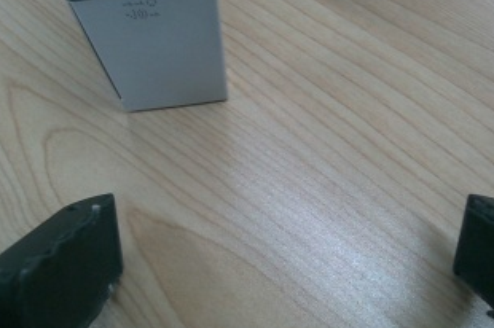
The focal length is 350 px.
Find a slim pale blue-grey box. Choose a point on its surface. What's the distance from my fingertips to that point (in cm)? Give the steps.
Where the fingertips would meet: pixel (283, 206), depth ≈ 11.2 cm
Slim pale blue-grey box: pixel (153, 34), depth ≈ 9.4 cm
Forward = object depth - fingertip depth = 9.4 - 11.2 = -1.8 cm
Right of the fingertips ≈ -3.7 cm
Down from the fingertips ≈ -4.8 cm
Total distance = √(forward² + right² + down²) = √((-1.8)² + (-3.7)² + (-4.8)²) = 6.3 cm
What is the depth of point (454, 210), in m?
0.105
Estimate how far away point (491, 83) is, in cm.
12.5
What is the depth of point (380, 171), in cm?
11.1
